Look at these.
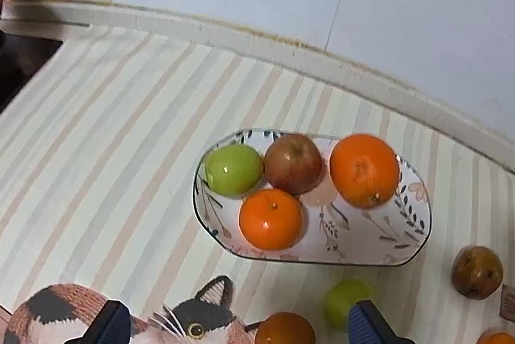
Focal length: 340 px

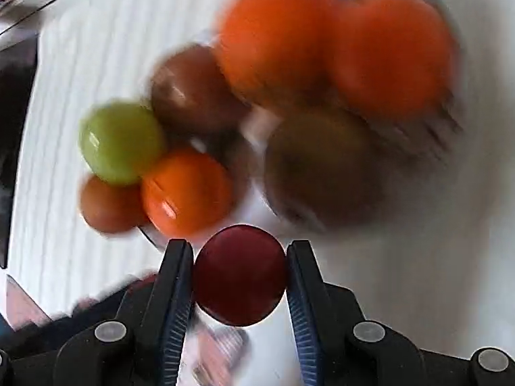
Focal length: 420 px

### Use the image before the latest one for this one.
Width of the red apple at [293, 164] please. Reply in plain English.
My estimate is 6.4 cm.

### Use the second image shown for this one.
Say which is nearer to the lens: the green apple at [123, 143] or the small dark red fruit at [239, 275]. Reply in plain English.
Looks like the small dark red fruit.

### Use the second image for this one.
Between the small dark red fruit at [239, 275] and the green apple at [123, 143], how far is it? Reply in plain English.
Just about 16.3 cm.

